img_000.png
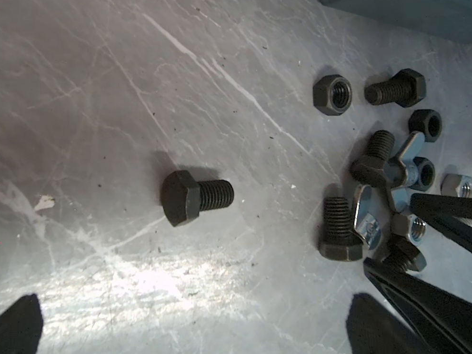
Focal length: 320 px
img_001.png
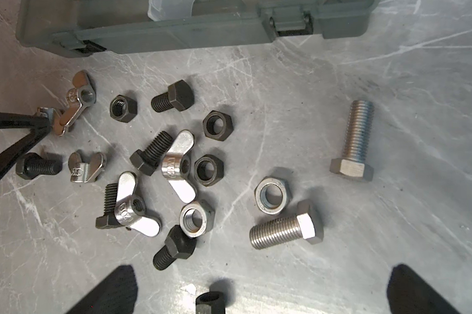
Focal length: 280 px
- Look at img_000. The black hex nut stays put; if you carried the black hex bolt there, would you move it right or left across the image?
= right
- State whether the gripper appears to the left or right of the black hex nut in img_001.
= right
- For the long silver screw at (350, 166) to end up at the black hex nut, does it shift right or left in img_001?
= left
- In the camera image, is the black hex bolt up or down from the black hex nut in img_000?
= down
